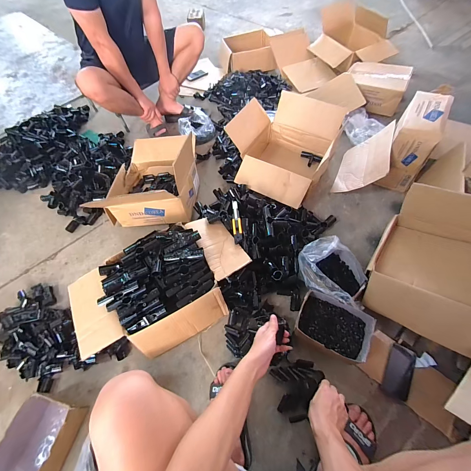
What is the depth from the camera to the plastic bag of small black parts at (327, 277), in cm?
83.5
